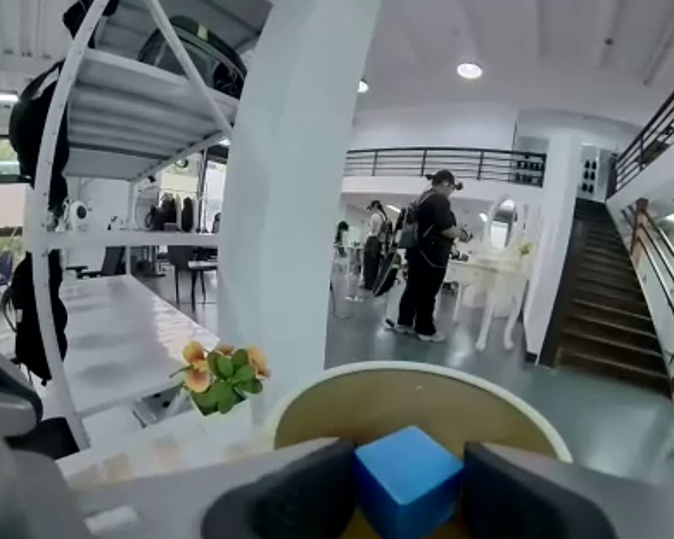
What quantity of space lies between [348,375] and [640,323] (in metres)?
3.47

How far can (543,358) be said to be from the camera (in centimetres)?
166.5

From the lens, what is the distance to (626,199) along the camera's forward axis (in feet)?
8.83

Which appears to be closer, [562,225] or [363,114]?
[562,225]

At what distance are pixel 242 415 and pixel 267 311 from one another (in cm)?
33.3

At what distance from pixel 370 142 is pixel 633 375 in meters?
6.75

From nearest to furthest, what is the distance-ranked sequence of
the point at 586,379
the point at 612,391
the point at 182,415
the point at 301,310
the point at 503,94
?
the point at 182,415, the point at 301,310, the point at 612,391, the point at 586,379, the point at 503,94

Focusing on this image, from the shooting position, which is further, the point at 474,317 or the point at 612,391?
the point at 474,317

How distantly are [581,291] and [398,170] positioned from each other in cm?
478.5

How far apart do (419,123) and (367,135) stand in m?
1.32

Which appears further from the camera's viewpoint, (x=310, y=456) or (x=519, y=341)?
(x=519, y=341)

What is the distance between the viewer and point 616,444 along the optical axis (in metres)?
0.67

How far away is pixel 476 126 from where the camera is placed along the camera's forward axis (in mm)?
4874

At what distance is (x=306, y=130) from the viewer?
647 millimetres

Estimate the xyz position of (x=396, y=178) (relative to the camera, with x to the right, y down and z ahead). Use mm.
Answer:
(1308, -2151, 5968)

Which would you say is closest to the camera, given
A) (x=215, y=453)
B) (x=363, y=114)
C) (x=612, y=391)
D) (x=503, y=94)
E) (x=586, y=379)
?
(x=215, y=453)

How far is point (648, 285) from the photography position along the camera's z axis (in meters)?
1.76

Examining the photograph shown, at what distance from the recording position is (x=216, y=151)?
506.1 centimetres

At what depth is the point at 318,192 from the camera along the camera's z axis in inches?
28.38

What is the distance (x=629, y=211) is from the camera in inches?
103.73

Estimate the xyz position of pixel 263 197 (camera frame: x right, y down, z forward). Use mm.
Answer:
(-170, -164, 618)

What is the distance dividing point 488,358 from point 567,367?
31.76 inches

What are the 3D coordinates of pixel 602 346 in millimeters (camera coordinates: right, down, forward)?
(2471, 652, 1571)
